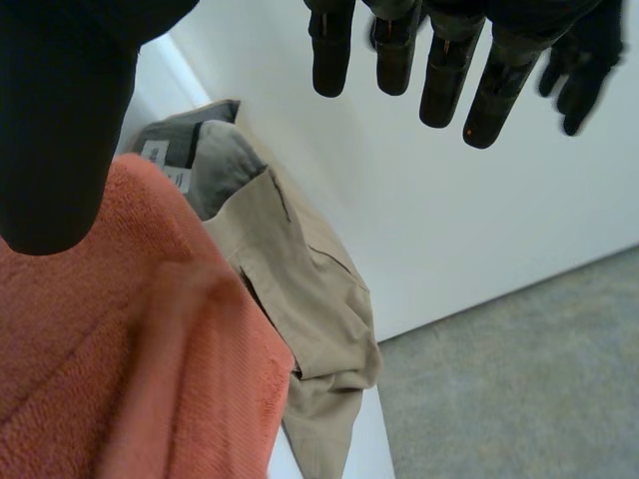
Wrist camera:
[request] As seen in the photo, which lies farther from the camera: point 364,329 or point 322,420?
[reply] point 364,329
[request] Which is farther out, point 314,248 or point 293,132?
[reply] point 293,132
[request] Out of point 551,261 and point 602,170, which one is the farther away?
[reply] point 551,261
[request] What is the depth value of point 366,245? In cm, please. Just the number.
[reply] 66.8
[request] What's the 3D distance point 293,132 to point 602,170? In cm, please. Just the number.
[reply] 48.0
[request] Based on this photo, what's the distance between point 366,245 and point 551,261? In cm, please. Just the number.
[reply] 33.9
[request] Distance between point 364,329 and point 322,420 please
In cm, please. Just the number.
[reply] 12.0
